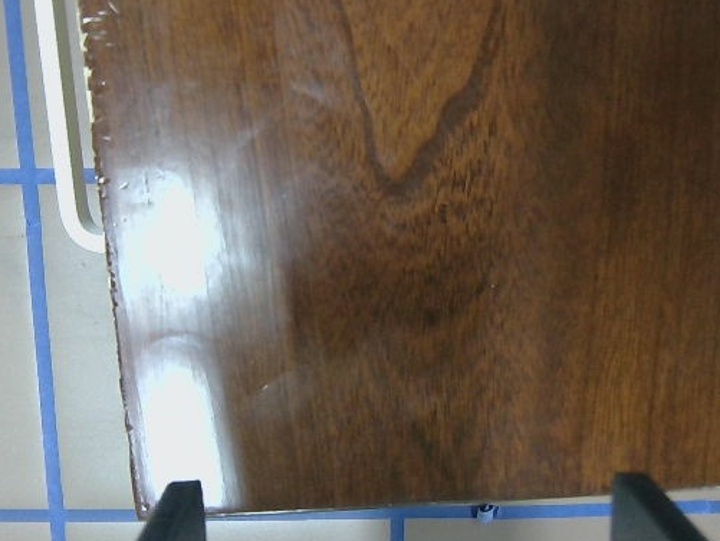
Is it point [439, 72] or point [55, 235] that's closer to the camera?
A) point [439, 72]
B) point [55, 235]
A
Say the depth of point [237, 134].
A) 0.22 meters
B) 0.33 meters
A
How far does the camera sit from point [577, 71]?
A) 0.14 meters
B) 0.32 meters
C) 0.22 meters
C
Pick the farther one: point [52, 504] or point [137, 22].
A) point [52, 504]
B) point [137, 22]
A
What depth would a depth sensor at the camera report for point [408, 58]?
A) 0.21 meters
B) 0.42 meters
A
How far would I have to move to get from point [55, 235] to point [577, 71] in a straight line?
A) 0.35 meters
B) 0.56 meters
A
